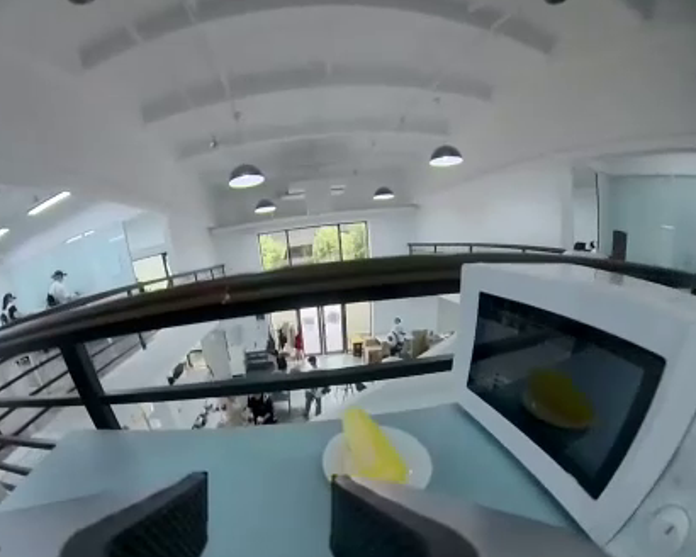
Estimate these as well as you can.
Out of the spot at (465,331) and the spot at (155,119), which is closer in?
the spot at (465,331)
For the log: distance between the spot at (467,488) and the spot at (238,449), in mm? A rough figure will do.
~353 millimetres
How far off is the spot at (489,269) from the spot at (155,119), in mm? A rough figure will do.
~4793 millimetres
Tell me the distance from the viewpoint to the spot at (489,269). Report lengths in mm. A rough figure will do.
~369 millimetres
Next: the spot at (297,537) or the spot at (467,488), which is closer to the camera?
the spot at (297,537)
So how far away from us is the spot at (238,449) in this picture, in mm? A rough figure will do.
~333 millimetres
